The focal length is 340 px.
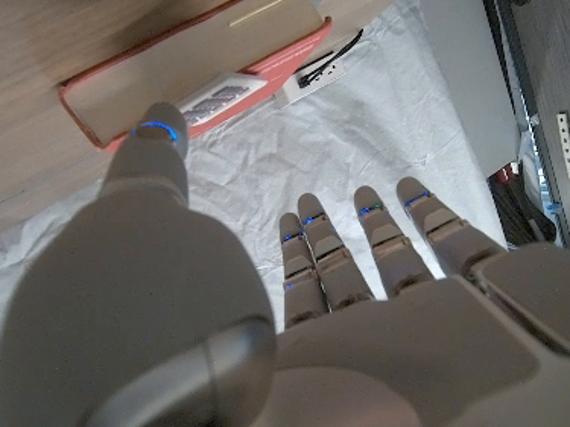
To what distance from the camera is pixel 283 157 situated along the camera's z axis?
73.9 centimetres

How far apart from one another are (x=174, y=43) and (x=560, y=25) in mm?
1905

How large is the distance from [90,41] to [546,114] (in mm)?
2132

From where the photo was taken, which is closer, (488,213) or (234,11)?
(234,11)

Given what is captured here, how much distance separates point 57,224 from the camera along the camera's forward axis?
2.204 feet

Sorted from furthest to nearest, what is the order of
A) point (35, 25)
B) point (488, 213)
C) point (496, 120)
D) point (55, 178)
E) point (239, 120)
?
point (496, 120) > point (488, 213) > point (239, 120) > point (55, 178) > point (35, 25)

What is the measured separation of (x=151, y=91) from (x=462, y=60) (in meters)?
1.838

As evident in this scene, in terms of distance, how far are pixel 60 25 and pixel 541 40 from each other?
203.3 centimetres

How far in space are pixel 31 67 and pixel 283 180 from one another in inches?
23.40

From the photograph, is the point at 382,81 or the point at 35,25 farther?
the point at 382,81

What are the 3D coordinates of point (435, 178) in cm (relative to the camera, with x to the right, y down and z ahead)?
(36.3, -7.7, 80.3)

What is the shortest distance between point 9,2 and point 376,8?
1.569 feet

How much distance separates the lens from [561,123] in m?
1.645

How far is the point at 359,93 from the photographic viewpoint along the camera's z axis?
29.86 inches

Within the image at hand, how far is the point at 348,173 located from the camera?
0.759 meters

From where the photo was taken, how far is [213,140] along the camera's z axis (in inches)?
28.14

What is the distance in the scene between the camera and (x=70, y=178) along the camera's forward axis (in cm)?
47.4

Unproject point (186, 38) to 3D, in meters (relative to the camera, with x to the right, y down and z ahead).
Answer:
(-0.057, -0.094, 0.199)

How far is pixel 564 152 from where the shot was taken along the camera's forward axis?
5.555ft

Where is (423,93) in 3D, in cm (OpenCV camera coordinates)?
(31.8, -25.2, 76.8)

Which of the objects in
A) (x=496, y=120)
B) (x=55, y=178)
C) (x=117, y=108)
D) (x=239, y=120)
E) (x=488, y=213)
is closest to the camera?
(x=117, y=108)

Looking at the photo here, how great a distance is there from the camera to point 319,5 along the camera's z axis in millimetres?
314

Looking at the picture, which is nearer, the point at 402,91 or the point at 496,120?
the point at 402,91
